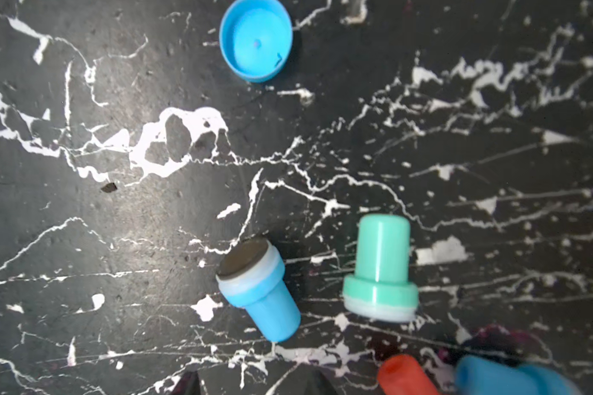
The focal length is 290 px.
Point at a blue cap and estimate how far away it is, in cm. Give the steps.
Pixel: (255, 24)
Edges: (221, 22), (289, 51)
Span in the image = sqrt((289 - 221)^2 + (51 - 22)^2) = 74 px
Physical span ≈ 2.7 cm
Depth = focal length * physical span / span in the image = 290 * 2.7 / 74 = 10.6 cm
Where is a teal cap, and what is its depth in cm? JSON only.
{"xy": [381, 296], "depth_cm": 9.8}
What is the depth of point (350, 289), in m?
0.106
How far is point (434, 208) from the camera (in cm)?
11.7
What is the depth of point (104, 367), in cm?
14.0
